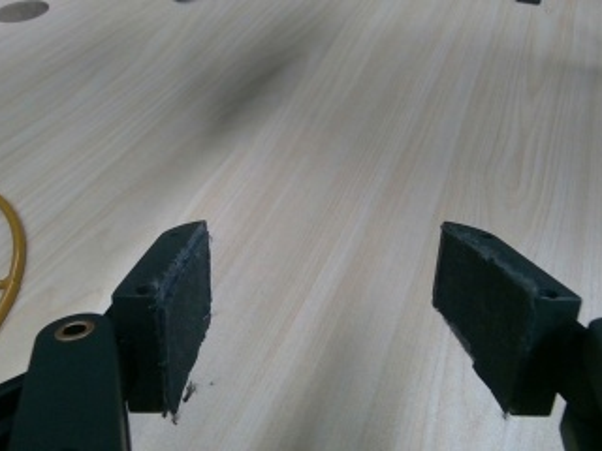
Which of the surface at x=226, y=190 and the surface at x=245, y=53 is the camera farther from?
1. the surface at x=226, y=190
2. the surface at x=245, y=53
2.
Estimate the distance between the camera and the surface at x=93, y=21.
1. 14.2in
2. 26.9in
1.
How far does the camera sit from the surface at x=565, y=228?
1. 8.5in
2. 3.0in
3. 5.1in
1.
